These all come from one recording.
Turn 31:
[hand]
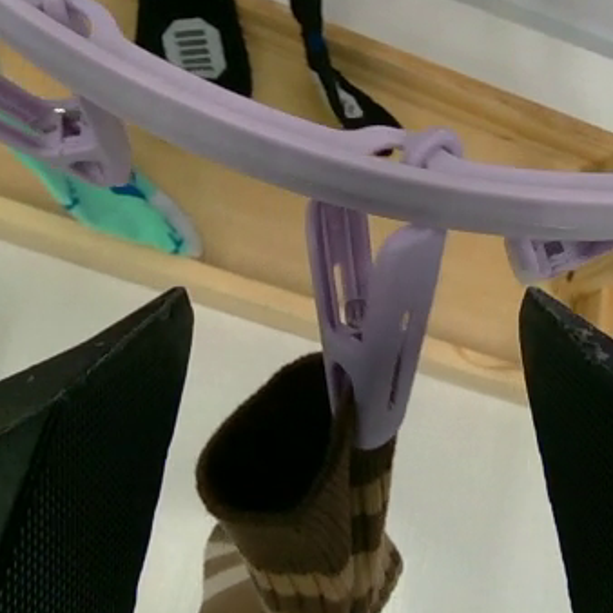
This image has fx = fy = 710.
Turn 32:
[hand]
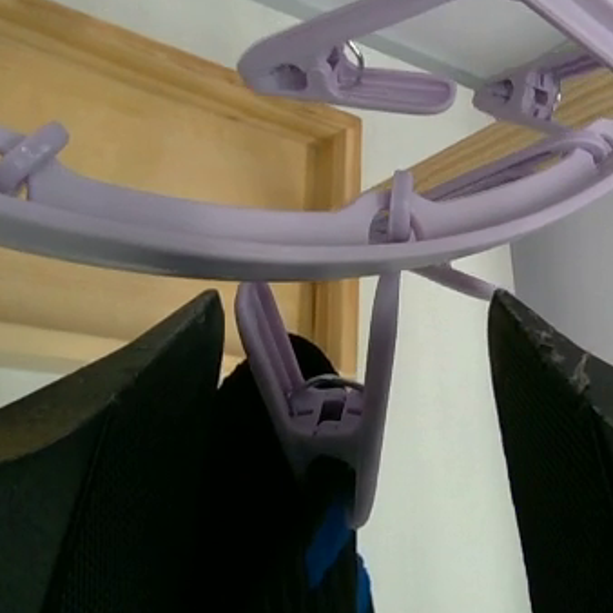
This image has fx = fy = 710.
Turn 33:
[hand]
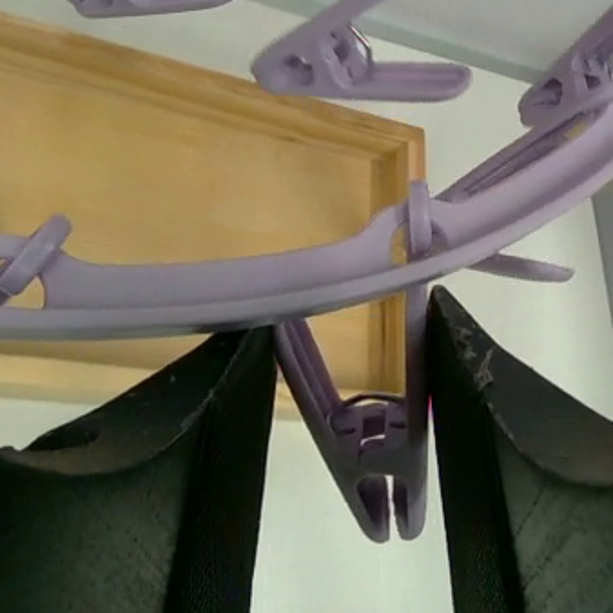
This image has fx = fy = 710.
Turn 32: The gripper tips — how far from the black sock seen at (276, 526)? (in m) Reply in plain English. Distance from the fingertips to the black sock seen at (276, 526): 0.050 m.
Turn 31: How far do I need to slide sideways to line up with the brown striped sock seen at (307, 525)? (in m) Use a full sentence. Measured sideways from the fingers, the position of the brown striped sock seen at (307, 525) is 0.011 m left.
